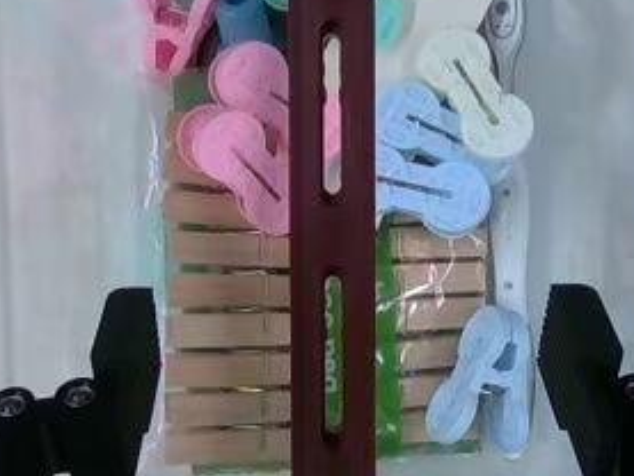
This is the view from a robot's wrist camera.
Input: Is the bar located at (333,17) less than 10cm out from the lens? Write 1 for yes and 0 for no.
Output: 0
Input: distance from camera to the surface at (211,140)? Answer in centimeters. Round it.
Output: about 31cm
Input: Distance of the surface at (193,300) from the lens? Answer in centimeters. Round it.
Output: about 33cm
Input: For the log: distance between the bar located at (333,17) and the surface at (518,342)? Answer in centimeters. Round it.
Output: about 19cm
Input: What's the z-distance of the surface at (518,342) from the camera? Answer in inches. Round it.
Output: about 13in
